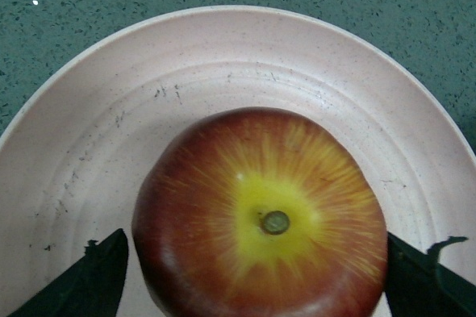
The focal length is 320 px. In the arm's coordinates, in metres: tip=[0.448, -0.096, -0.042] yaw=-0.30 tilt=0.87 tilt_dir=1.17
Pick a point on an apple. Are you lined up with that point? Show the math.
Apple: at (260, 227)
Where the gripper would land if it went straight down: (249, 240)
Gap right in the image ≈ -0.003 m
Gap up in the image ≈ -0.001 m
Image right, in the arm's axes = (cos(yaw), sin(yaw)) = (cos(-0.30), sin(-0.30)) = (0.955, -0.296)
Image up, in the arm's axes = (-sin(yaw), cos(yaw)) = (0.296, 0.955)
Move = gap right · image right + gap up · image up = -0.003 · (0.955, -0.296) + (-0.001) · (0.296, 0.955) = (-0.003, 0.000) m
New position = tip + move = (0.448, -0.096) + (-0.003, 0.000) = (0.445, -0.096) m
Length of the move = √((-0.003)² + 0.000²) = 0.003 m
Lined up (within 0.02 m)? 0.003 < 0.02, so yes
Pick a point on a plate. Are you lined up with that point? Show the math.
Plate: at (64, 173)
Where the gripper would land if it went straight down: (249, 240)
Gap right in the image ≈ -0.070 m
Gap up in the image ≈ 0.032 m
Image right, in the arm's axes = (cos(yaw), sin(yaw)) = (cos(-0.30), sin(-0.30)) = (0.955, -0.296)
Image up, in the arm's axes = (-sin(yaw), cos(yaw)) = (0.296, 0.955)
Move = gap right · image right + gap up · image up = -0.070 · (0.955, -0.296) + 0.032 · (0.296, 0.955) = (-0.057, 0.051) m
New position = tip + move = (0.448, -0.096) + (-0.057, 0.051) = (0.391, -0.045) m
Length of the move = √((-0.057)² + 0.051²) = 0.076 m
Lined up (within 0.02 m)? 0.076 ≥ 0.02, so no
